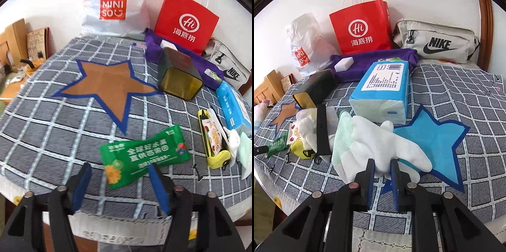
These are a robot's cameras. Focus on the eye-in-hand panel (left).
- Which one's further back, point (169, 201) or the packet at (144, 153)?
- It's the packet at (144, 153).
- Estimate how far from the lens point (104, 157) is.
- Somewhere near 13.7 cm.
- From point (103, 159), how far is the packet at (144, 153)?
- My estimate is 5.2 cm.
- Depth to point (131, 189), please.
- About 12.4 cm.
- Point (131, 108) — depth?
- 18.2 cm from the camera.
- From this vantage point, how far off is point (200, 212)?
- It's about 5.6 cm away.
